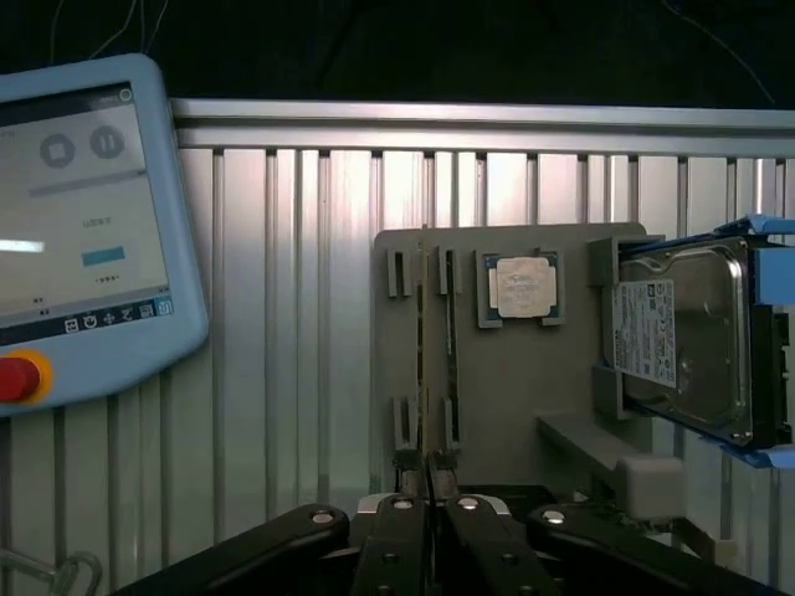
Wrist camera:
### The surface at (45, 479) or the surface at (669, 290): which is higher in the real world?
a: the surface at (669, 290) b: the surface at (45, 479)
a: the surface at (669, 290)

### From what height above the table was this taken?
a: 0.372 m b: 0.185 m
a: 0.372 m

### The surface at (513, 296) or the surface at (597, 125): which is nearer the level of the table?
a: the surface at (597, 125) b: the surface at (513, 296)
a: the surface at (597, 125)

